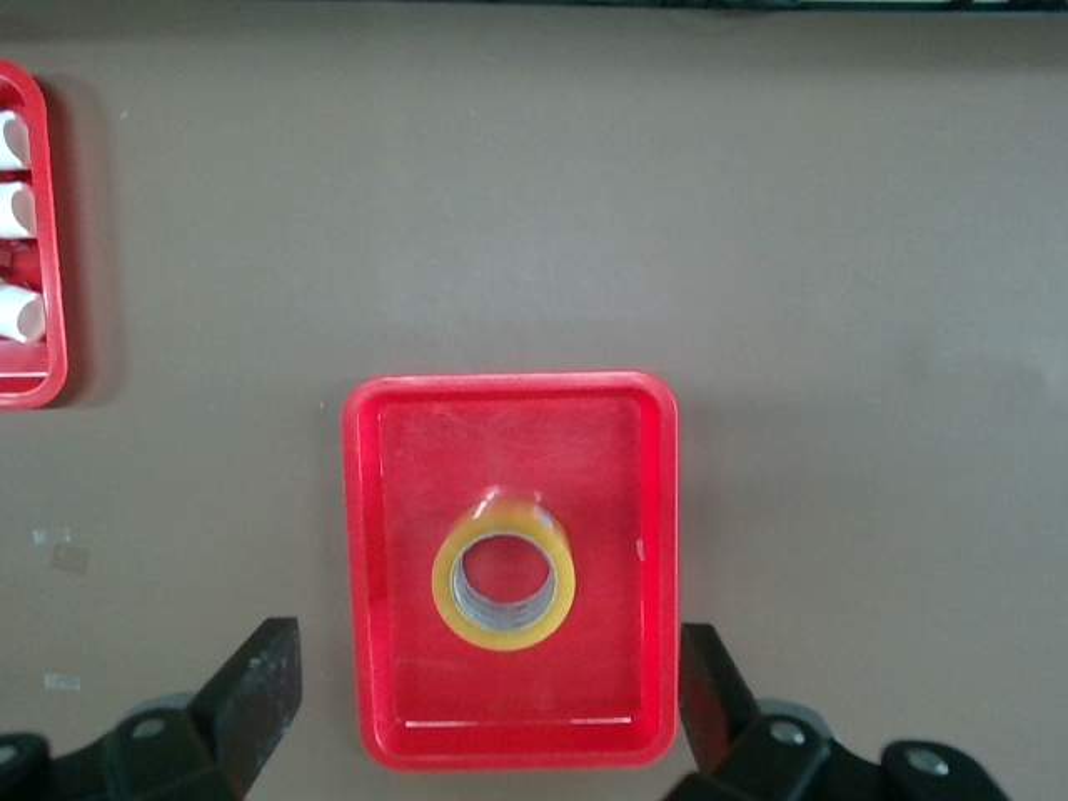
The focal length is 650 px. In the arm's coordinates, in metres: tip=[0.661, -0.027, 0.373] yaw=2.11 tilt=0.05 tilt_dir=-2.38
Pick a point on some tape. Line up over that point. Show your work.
Tape: at (491, 624)
Where the gripper would land: (526, 444)
Error right in the picture ≈ -0.029 m
Error up in the picture ≈ -0.139 m
Picture right, in the arm's axes = (cos(yaw), sin(yaw)) = (cos(2.11), sin(2.11)) = (-0.513, 0.858)
Picture up, in the arm's axes = (-sin(yaw), cos(yaw)) = (-0.858, -0.513)
Move = error right × picture right + error up × picture up = -0.029 × (-0.513, 0.858) + (-0.139) × (-0.858, -0.513) = (0.134, 0.046) m
Target = tip + move = (0.661, -0.027) + (0.134, 0.046) = (0.795, 0.019) m
Distance to move = √(0.134² + 0.046²) = 0.142 m
Lined up already (within 0.02 m)? 0.142 ≥ 0.02, so no
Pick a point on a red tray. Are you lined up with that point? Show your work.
Red tray: at (584, 700)
Where the gripper would land: (526, 444)
Error right in the picture ≈ 0.048 m
Error up in the picture ≈ -0.227 m
Picture right, in the arm's axes = (cos(yaw), sin(yaw)) = (cos(2.11), sin(2.11)) = (-0.513, 0.858)
Picture up, in the arm's axes = (-sin(yaw), cos(yaw)) = (-0.858, -0.513)
Move = error right × picture right + error up × picture up = 0.048 × (-0.513, 0.858) + (-0.227) × (-0.858, -0.513) = (0.170, 0.158) m
Target = tip + move = (0.661, -0.027) + (0.170, 0.158) = (0.831, 0.131) m
Distance to move = √(0.170² + 0.158²) = 0.232 m
Lined up (within 0.02 m)? 0.232 ≥ 0.02, so no
